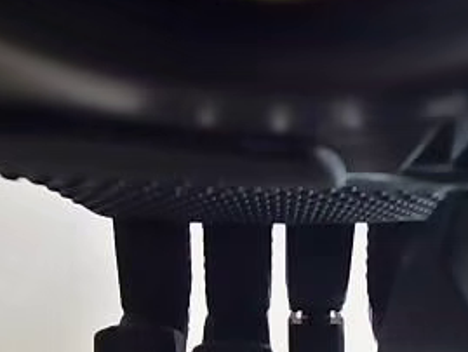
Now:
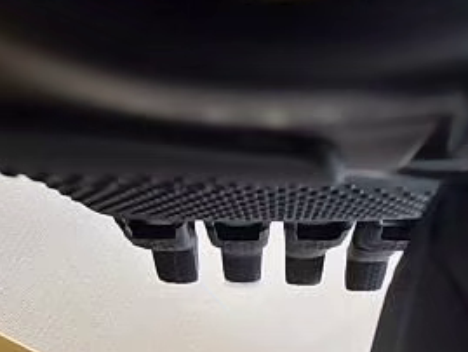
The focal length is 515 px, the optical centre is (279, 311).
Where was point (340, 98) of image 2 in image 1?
on the gripper
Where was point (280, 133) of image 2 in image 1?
on the gripper
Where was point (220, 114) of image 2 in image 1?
on the gripper
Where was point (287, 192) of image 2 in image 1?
on the gripper
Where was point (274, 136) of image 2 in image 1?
on the gripper
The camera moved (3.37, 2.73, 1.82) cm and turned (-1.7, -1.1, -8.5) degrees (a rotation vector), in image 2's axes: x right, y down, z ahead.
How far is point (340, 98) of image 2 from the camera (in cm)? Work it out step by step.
In image 1: it moves with the camera, so can't triangulate
Depth ~ 4.8 cm
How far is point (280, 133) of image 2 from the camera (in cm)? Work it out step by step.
In image 1: it moves with the camera, so can't triangulate
Depth ~ 5.2 cm
